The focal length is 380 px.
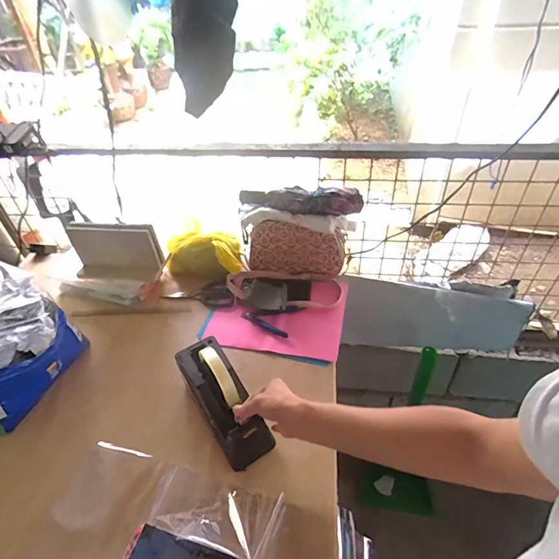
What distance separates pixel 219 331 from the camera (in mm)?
828

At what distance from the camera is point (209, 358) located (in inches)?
24.12

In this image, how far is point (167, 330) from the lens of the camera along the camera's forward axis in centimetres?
82.9

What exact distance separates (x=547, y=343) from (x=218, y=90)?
1394mm

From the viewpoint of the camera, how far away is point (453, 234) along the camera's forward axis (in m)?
0.97

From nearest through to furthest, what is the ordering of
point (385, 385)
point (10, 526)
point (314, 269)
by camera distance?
point (10, 526) → point (314, 269) → point (385, 385)

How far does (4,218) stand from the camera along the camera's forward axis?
1.06 m

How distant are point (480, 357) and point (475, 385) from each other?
11.9 cm

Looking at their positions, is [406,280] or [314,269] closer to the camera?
[314,269]

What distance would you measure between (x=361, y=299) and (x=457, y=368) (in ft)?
1.34

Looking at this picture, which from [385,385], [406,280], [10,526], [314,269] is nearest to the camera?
[10,526]

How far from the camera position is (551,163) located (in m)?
0.82

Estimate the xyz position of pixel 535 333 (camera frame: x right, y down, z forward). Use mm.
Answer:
(813, 171, 1222)

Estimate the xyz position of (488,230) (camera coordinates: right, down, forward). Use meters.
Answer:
(0.516, -0.120, 0.948)

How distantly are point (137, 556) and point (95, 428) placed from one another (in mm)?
265

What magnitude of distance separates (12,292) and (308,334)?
531 millimetres

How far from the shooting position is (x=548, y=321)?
112.7 centimetres

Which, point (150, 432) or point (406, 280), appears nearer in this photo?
point (150, 432)

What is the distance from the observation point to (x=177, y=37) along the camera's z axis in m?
1.30

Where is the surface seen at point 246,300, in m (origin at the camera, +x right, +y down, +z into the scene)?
(-0.072, 0.047, 0.855)

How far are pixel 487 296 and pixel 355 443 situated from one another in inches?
29.71

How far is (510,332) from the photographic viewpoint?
1122 millimetres

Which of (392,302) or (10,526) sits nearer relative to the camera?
(10,526)
